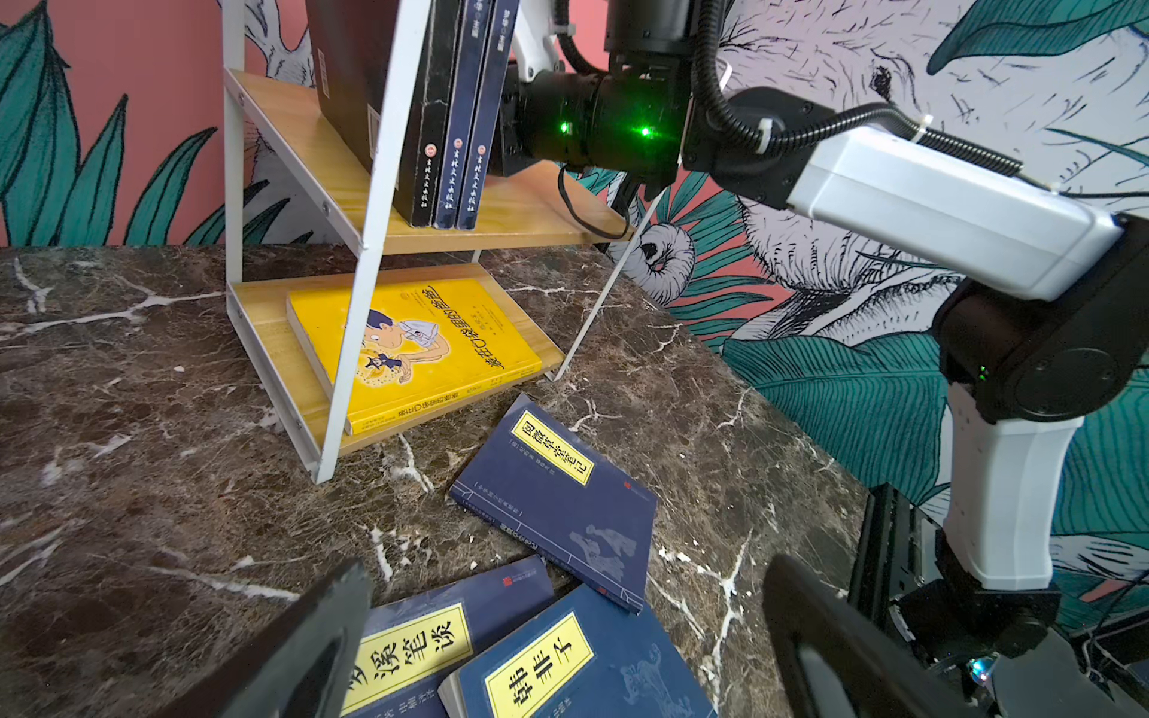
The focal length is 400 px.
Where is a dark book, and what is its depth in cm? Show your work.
Location: (536, 482)
Opposite edges: (484, 443), (647, 565)
Size in the image = sqrt((647 - 484)^2 + (565 - 443)^2) = 204 px
Actual size: about 18.5 cm
Depth = focal length * actual size / size in the image = 400 * 18.5 / 204 = 36.3 cm
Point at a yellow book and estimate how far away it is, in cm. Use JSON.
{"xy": [444, 347], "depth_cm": 40.9}
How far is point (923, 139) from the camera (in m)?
0.25
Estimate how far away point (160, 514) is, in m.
0.26
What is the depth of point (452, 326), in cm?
43.6
